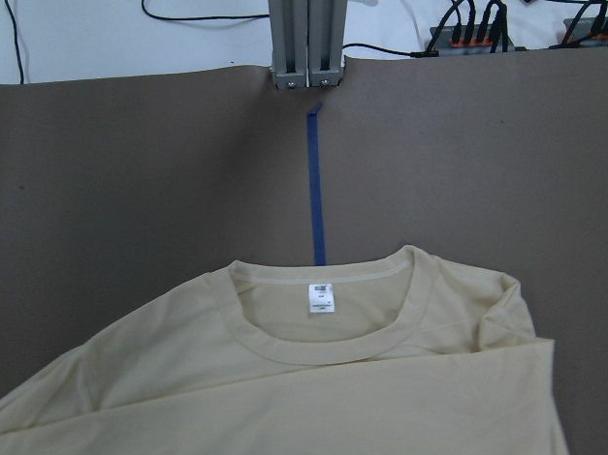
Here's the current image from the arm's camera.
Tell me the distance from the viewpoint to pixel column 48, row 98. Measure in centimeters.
45.2 cm

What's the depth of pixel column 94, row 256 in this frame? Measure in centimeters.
40.3 cm

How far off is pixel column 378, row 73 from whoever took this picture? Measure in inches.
17.9 in

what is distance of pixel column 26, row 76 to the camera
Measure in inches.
23.0 in

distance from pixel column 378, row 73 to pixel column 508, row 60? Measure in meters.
0.134 m

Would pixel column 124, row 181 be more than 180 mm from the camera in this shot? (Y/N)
Y

